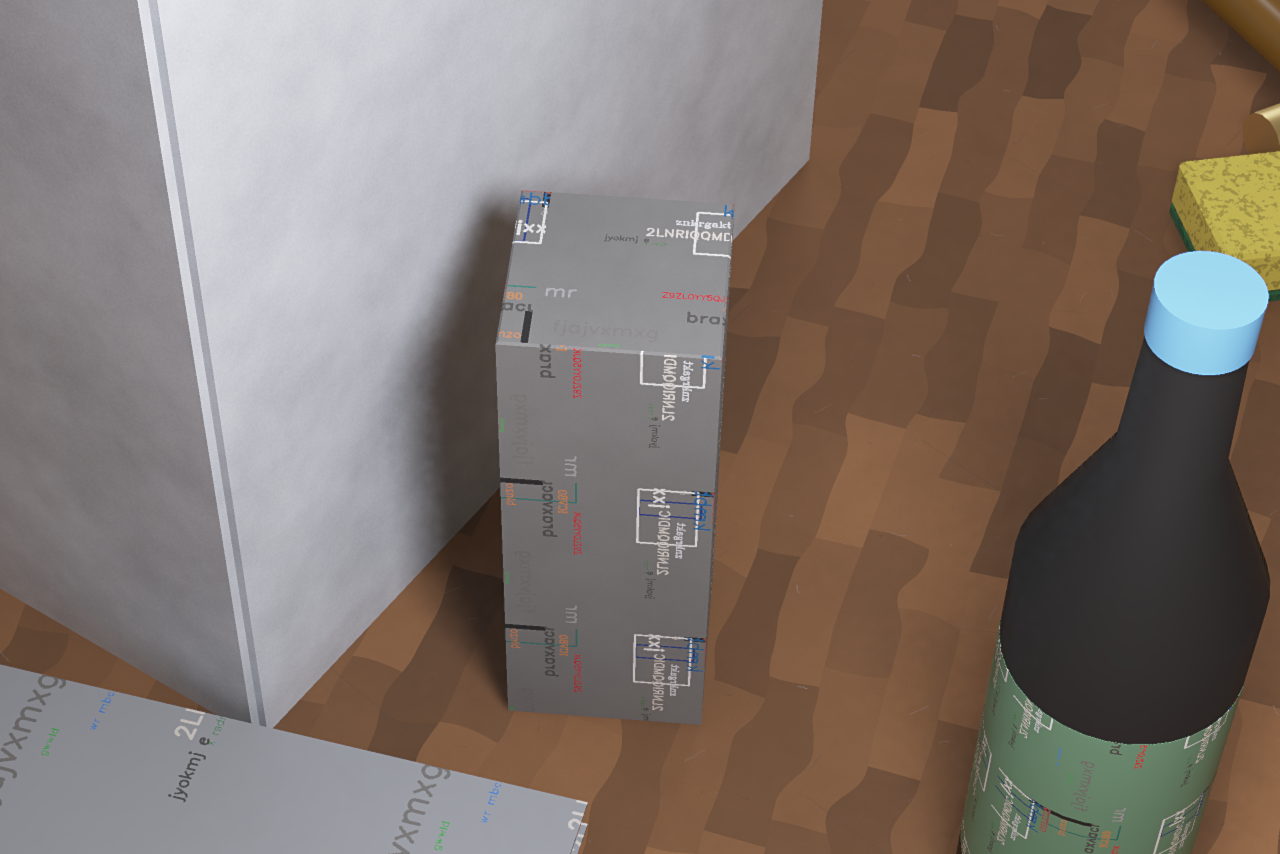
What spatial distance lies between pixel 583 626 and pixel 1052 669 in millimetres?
212

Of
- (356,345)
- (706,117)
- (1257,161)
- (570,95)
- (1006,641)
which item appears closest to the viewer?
(1006,641)

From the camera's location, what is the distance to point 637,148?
39.46 inches

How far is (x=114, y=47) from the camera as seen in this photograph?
0.714 m

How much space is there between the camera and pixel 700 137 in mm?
1050

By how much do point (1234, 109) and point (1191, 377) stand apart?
1.807ft

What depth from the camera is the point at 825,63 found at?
3.985ft

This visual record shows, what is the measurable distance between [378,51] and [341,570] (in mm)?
217

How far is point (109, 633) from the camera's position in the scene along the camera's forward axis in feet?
3.133

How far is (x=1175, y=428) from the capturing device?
0.693 m

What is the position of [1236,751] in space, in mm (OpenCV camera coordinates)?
(221, 120, 942)

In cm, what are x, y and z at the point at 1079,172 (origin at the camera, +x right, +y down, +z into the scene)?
(20.1, -11.6, 116.4)

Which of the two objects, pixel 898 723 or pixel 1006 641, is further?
pixel 898 723

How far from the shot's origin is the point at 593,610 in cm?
90.2

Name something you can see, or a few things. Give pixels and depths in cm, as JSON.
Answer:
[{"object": "bottle", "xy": [1132, 602], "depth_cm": 72.5}]

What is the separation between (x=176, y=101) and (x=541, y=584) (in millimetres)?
245

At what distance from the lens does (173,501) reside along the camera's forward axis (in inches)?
33.92
